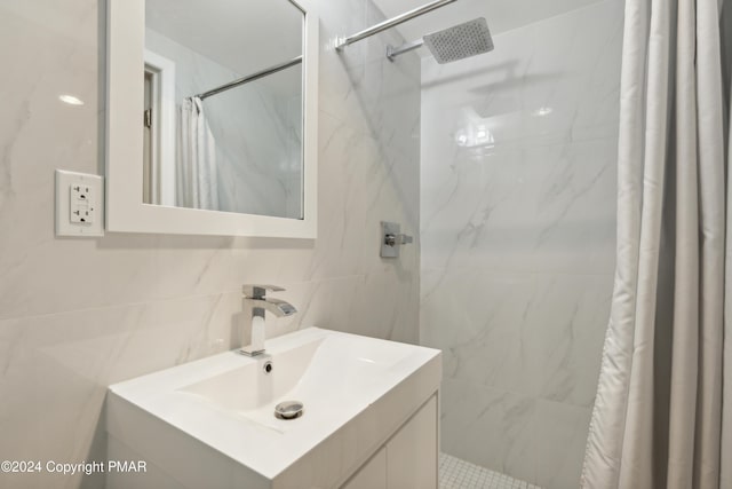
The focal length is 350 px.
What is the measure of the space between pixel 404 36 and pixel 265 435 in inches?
71.2

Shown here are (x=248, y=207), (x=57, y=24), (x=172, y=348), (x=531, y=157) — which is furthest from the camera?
(x=531, y=157)

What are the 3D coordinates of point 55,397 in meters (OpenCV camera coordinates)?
(-0.54, 0.27, 0.61)

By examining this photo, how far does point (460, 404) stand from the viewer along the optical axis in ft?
5.83

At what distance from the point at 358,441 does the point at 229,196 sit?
656mm

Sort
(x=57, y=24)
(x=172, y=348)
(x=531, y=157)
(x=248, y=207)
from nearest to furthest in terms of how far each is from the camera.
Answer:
1. (x=57, y=24)
2. (x=172, y=348)
3. (x=248, y=207)
4. (x=531, y=157)

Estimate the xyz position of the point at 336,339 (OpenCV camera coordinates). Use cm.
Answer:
(-9, 28, 105)

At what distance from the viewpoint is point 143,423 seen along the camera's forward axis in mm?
595

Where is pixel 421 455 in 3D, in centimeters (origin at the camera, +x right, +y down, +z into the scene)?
(14, 52, 87)

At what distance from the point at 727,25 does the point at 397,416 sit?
137cm

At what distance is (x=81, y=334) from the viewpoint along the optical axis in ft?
2.10

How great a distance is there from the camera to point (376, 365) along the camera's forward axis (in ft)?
3.01

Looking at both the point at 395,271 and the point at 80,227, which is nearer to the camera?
the point at 80,227

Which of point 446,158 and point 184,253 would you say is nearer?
point 184,253

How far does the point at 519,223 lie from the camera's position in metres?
1.63

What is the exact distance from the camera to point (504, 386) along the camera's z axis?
166cm

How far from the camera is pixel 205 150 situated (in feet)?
2.89

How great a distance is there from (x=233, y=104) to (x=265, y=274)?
0.47m

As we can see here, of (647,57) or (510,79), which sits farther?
(510,79)

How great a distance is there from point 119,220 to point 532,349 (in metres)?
1.62

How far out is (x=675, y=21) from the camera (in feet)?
3.19

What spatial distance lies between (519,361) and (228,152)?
1500 millimetres

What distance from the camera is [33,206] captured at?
0.58 m
